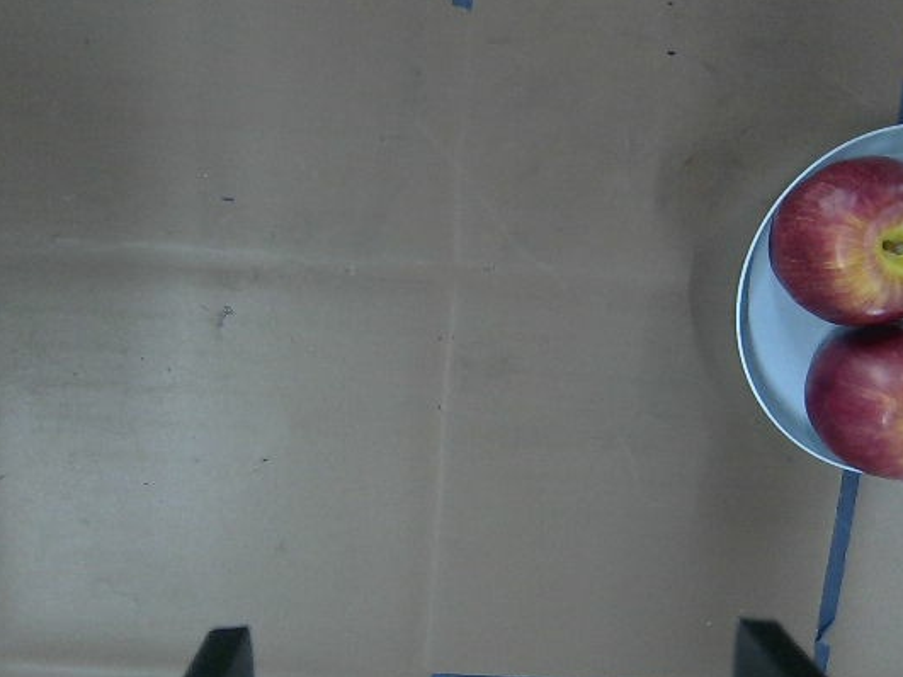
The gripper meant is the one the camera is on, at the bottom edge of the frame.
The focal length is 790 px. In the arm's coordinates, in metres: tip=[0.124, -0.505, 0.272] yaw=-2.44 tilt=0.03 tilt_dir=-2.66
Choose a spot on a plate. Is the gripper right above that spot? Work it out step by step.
Plate: at (779, 335)
Spot straight below the gripper: (443, 412)
Error right in the picture ~ 0.177 m
Error up in the picture ~ 0.038 m
Picture right, in the arm's axes = (cos(yaw), sin(yaw)) = (cos(-2.44), sin(-2.44)) = (-0.764, -0.645)
Picture up, in the arm's axes = (-sin(yaw), cos(yaw)) = (0.645, -0.764)
Move = error right * picture right + error up * picture up = 0.177 * (-0.764, -0.645) + 0.038 * (0.645, -0.764) = (-0.111, -0.143) m
Target = tip + move = (0.124, -0.505) + (-0.111, -0.143) = (0.013, -0.648) m
Length of the move = sqrt((-0.111)**2 + (-0.143)**2) = 0.181 m
Lined up (within 0.02 m)? 0.181 >= 0.02, so no
